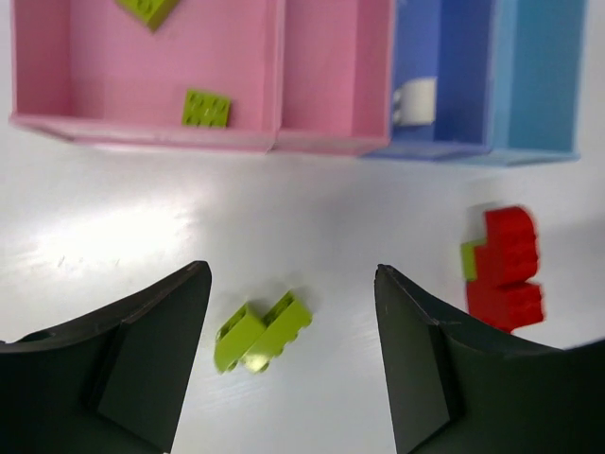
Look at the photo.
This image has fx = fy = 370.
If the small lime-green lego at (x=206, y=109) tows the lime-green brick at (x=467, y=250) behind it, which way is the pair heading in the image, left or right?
left
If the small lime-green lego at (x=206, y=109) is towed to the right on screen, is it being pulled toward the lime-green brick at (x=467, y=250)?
yes
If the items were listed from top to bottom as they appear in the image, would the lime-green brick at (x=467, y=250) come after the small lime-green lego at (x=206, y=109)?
yes
